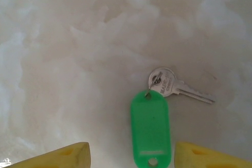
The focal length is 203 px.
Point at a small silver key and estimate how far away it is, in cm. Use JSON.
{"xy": [180, 87], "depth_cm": 12.4}
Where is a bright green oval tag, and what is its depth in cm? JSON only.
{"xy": [150, 129], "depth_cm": 11.8}
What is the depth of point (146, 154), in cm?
11.8
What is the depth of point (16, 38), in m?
0.13
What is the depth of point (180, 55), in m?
0.13
